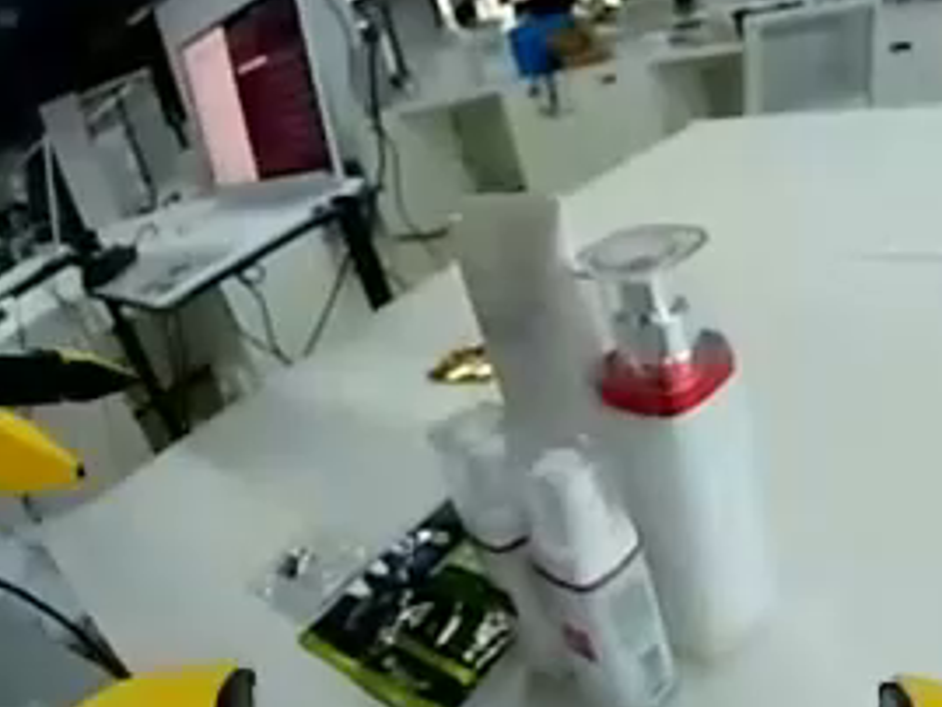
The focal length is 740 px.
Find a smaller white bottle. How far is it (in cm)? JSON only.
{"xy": [586, 554], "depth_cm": 21.6}
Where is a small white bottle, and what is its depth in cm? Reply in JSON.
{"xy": [674, 439], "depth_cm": 22.4}
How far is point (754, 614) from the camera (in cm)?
26.5
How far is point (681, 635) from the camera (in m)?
0.26
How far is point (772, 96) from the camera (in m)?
1.86
